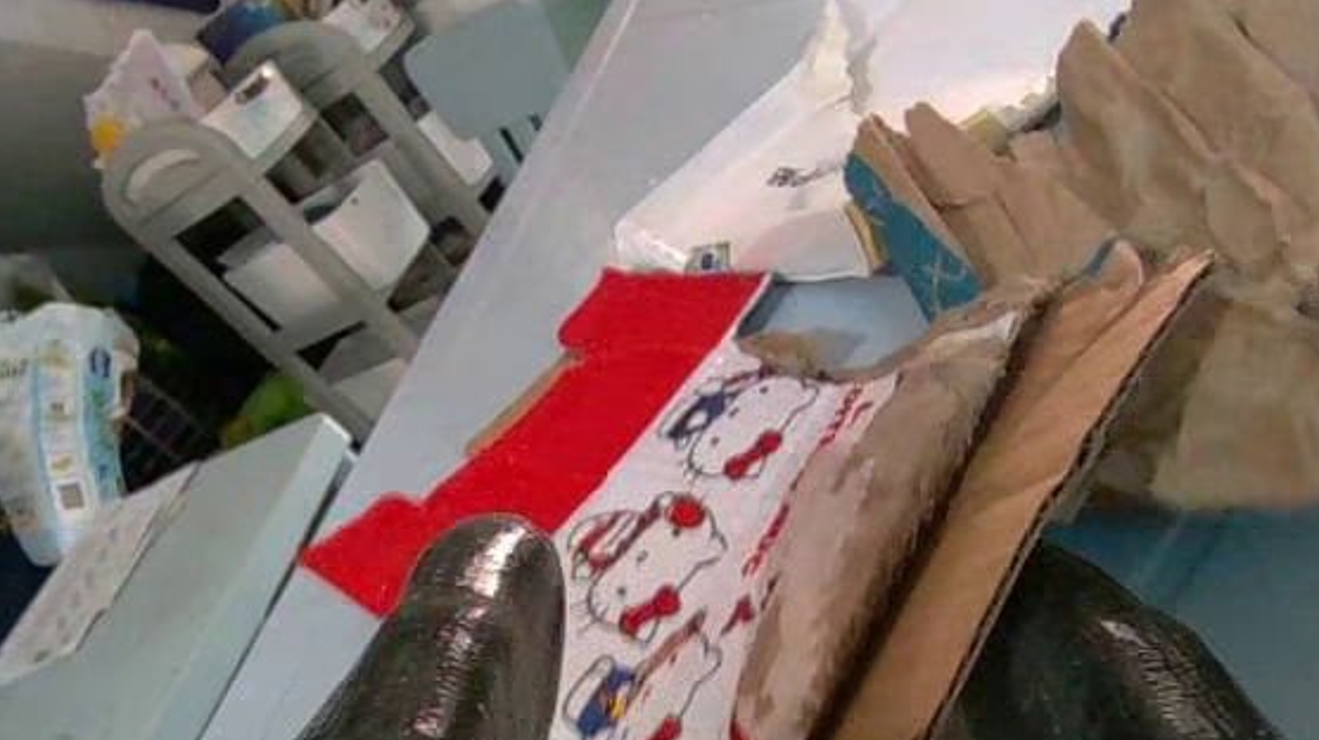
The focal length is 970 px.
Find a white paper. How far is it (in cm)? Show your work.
Position in the image: (96, 568)
Edge pixels: (8, 684), (168, 475)
Size in pixels = √((168 - 8)² + (684 - 475)²) = 263 px
Real size ≈ 29.9 cm
Depth = focal length · real size / size in pixels = 970 · 29.9 / 263 = 110.3 cm
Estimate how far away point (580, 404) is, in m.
0.219
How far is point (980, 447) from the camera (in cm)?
9.5
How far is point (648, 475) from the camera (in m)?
0.180
